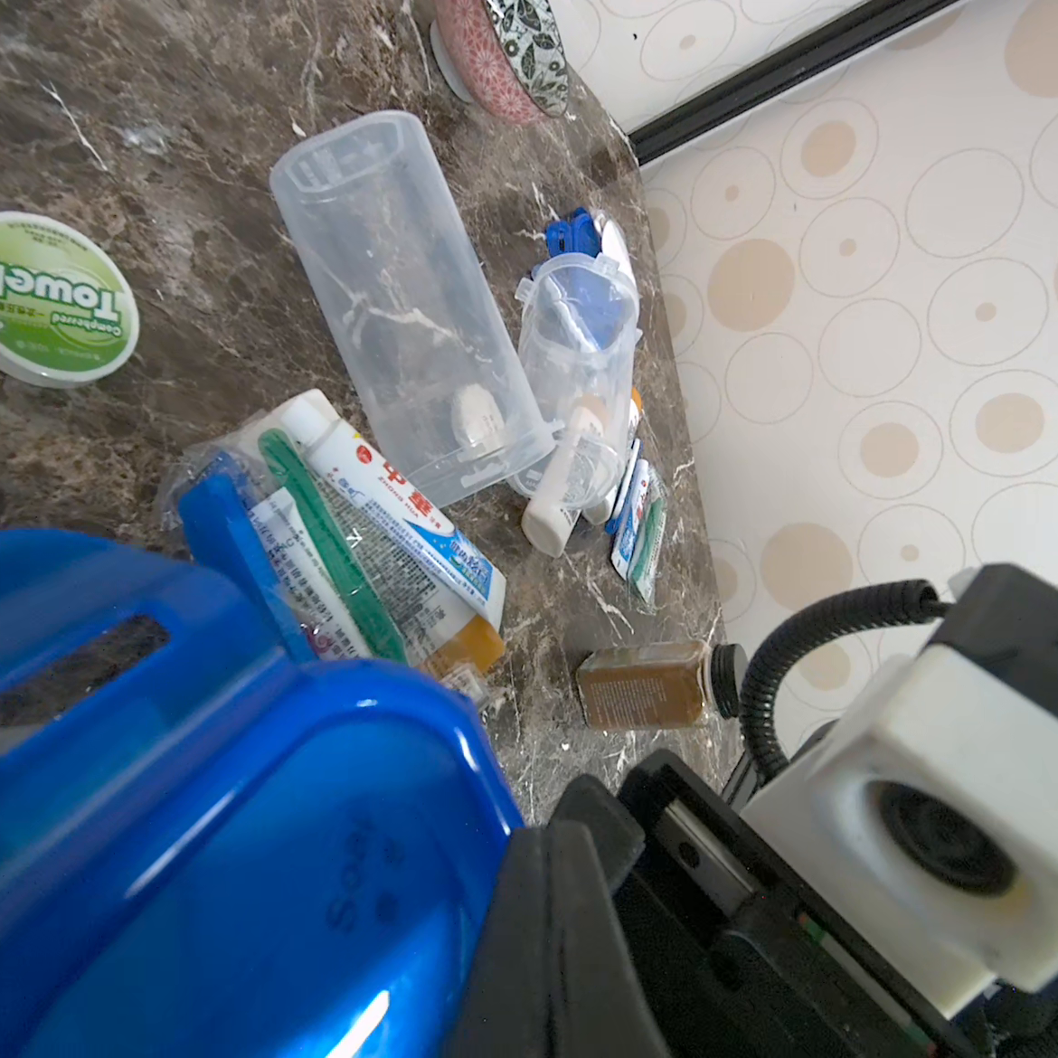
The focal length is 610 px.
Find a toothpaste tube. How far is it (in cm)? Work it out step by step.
Location: (343, 457)
Opposite edges: (288, 402), (501, 614)
Apparent size = sqrt((501 - 288)^2 + (614 - 402)^2) = 301 px
Physical size ≈ 10.5 cm
Depth = focal length * physical size / apparent size = 610 * 10.5 / 301 = 21.3 cm
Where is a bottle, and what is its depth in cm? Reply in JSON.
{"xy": [650, 686], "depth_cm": 38.5}
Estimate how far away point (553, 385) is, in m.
0.409
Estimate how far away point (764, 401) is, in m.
0.760
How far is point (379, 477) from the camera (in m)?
0.211
